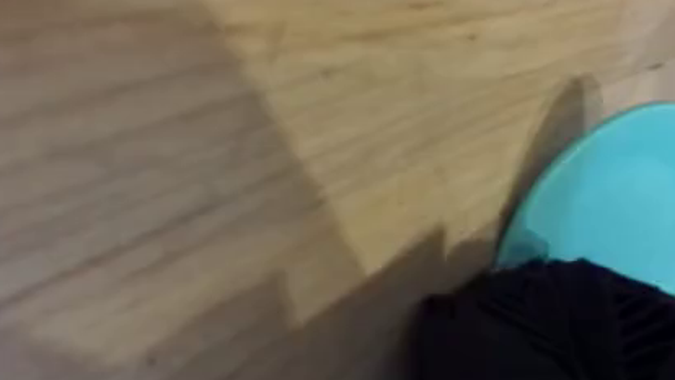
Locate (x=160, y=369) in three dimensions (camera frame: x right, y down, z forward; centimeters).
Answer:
(-2.6, 2.7, 9.0)

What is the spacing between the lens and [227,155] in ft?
0.29

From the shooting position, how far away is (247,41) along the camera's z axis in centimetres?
8.7

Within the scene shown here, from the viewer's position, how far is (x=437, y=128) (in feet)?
0.44

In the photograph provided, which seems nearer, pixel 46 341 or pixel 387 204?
pixel 46 341

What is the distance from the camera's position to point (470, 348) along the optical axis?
0.14 metres

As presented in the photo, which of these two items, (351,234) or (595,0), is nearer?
(351,234)

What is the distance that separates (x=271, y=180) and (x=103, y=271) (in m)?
0.03

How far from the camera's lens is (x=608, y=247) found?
7.74 inches

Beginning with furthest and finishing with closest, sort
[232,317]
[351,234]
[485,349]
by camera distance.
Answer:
[485,349] > [351,234] > [232,317]

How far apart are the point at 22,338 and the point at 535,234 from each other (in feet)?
0.49

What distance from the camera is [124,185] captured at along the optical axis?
0.255 feet

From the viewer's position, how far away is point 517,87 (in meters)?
0.17

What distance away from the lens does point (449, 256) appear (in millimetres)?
161

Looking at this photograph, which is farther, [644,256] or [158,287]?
[644,256]

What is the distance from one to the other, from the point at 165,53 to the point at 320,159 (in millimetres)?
36

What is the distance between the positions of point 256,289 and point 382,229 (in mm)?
36

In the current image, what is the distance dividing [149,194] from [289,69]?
29 millimetres

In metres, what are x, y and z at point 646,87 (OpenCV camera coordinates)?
(0.157, -0.052, 0.290)

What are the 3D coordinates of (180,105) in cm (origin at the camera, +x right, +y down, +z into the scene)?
(-2.0, -1.1, 8.1)

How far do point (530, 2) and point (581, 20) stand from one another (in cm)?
4.3

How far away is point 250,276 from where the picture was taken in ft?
0.33

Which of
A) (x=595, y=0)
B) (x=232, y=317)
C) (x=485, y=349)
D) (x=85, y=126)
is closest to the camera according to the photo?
(x=85, y=126)
